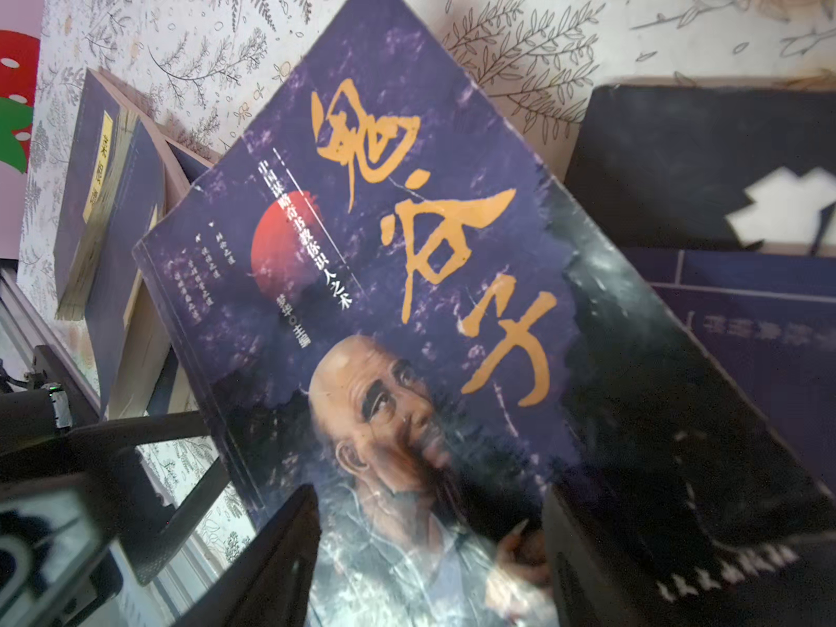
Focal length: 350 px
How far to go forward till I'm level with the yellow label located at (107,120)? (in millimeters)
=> Roughly 260 mm ahead of the tips.
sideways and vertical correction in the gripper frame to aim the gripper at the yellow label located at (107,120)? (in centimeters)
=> You'd move 27.1 cm to the left and 8.7 cm up.
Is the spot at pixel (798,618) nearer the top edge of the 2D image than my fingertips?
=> No.
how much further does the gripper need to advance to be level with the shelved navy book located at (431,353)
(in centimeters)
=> Around 2.5 cm forward.
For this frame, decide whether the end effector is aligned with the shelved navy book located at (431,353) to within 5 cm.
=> yes
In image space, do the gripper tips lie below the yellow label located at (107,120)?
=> Yes.
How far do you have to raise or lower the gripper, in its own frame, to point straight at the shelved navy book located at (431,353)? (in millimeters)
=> Shift 30 mm up.
